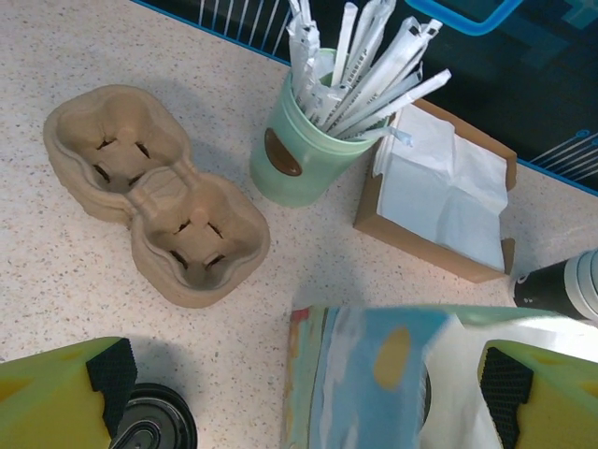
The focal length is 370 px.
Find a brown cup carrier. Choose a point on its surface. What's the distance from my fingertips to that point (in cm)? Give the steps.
Where the fingertips would meet: at (303, 357), depth ≈ 9.3 cm
Brown cup carrier: at (154, 192), depth ≈ 31.1 cm
Forward = object depth - fingertip depth = 31.1 - 9.3 = 21.8 cm
Right of the fingertips ≈ -12.5 cm
Down from the fingertips ≈ -6.1 cm
Total distance = √(forward² + right² + down²) = √(21.8² + (-12.5)² + (-6.1)²) = 25.9 cm
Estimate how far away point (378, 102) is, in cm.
32.4
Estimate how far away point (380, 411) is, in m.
0.165
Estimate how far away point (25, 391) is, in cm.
6.6
